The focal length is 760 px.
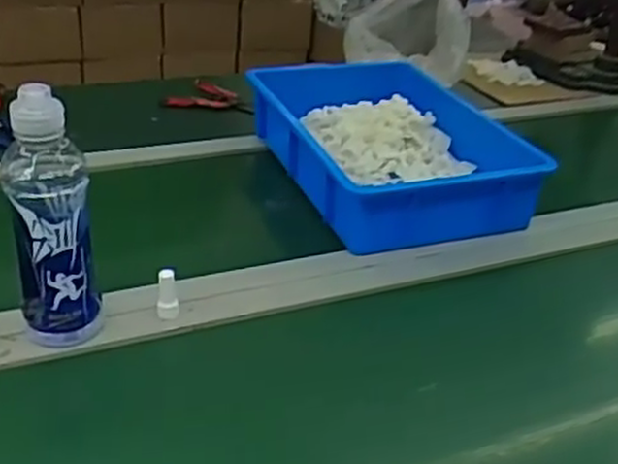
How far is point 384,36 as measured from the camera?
1.407m

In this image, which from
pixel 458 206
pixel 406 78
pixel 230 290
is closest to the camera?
pixel 230 290

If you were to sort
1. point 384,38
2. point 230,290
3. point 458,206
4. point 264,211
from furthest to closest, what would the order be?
point 384,38, point 264,211, point 458,206, point 230,290

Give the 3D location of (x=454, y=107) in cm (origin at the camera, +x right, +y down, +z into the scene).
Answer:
(21.4, -18.3, 111.2)

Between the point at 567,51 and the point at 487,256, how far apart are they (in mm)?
819

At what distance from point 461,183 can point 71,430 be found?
1.599 ft

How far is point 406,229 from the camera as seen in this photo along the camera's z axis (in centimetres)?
87.9

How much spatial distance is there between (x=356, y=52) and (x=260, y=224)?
499mm

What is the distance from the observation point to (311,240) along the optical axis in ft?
3.411

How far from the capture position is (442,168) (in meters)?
1.047

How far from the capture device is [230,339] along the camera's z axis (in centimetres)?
72.3

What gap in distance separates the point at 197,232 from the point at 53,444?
1.416 feet

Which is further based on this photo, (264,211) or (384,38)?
(384,38)

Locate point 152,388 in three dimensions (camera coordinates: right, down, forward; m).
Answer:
(-0.137, 0.137, 0.672)

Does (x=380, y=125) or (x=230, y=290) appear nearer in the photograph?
(x=230, y=290)

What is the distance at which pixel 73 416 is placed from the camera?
65.9 cm

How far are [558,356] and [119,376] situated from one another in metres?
0.427

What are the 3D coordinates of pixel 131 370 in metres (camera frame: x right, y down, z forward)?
(-0.157, 0.122, 0.679)

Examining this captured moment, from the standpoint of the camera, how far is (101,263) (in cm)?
99.6

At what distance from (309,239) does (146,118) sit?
354 mm

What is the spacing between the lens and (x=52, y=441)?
0.654m

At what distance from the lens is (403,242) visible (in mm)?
890

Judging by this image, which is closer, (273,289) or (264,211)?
(273,289)
